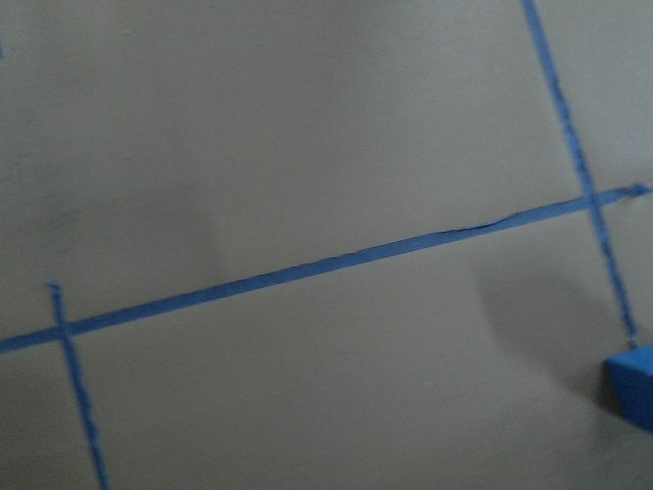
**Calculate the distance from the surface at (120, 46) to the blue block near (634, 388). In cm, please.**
about 43.9 cm

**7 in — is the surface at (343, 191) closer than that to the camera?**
no

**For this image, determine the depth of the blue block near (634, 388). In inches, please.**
about 13.0 in

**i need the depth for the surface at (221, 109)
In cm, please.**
about 34.3 cm

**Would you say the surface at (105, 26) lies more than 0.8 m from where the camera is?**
no

